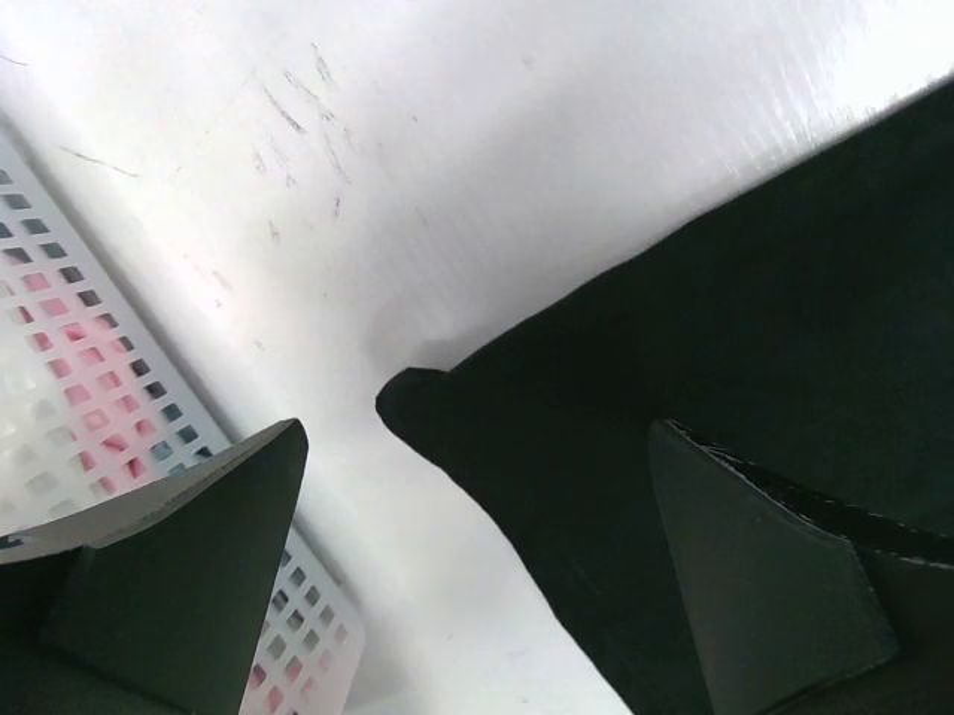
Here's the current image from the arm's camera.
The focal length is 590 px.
> Sideways move to line up with the white basket @ (100, 417), please. [inches] Format: JSON Use signs: + is right.
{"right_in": -5.1}
> What is the lateral distance, with direction, from the gripper tips to the black cloth @ (783, 326)? [inches] Format: JSON Positive means right.
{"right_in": 3.0}
> Tell me how far into the scene the black cloth @ (783, 326) sits, measured from the camera. [inches] Format: JSON
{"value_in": 5.6}
